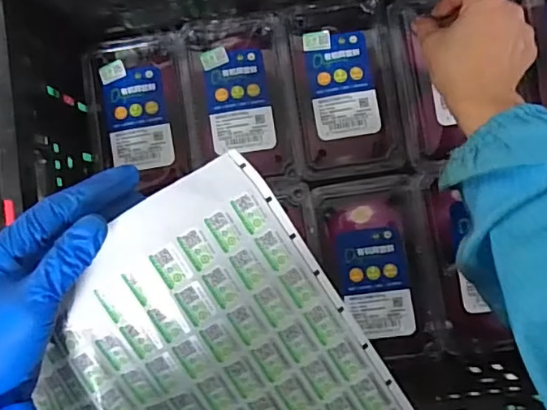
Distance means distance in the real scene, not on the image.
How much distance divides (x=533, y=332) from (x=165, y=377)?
0.22 m

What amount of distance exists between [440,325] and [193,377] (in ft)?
0.91

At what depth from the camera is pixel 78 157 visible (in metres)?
0.50

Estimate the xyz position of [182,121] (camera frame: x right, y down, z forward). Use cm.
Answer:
(-9.2, -8.5, 52.7)

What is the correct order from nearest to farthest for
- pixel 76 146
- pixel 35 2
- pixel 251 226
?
pixel 251 226
pixel 35 2
pixel 76 146

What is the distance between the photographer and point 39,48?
0.44 m

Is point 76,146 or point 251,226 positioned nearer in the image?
point 251,226

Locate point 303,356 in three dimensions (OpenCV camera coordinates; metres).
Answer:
(0.018, 0.095, 0.351)

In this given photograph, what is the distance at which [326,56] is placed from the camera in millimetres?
506

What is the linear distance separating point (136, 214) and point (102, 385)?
0.11 metres

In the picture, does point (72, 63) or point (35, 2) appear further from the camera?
point (72, 63)

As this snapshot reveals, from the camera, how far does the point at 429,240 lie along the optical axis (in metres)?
0.52

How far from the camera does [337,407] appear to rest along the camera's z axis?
35.7 cm

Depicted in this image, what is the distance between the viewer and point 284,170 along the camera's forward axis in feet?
1.72

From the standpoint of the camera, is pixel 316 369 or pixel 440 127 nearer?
pixel 316 369

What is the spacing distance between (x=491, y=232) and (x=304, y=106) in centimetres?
21.5

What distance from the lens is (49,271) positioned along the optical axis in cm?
28.3

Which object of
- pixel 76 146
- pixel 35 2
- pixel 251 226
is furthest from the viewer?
pixel 76 146

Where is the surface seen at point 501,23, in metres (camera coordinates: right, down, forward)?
(0.176, -0.143, 0.418)

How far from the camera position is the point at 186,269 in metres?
0.33

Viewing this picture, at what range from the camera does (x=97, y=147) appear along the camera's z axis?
21.11 inches

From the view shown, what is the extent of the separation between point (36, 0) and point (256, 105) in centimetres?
21.6

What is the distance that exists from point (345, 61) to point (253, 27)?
10.4 centimetres
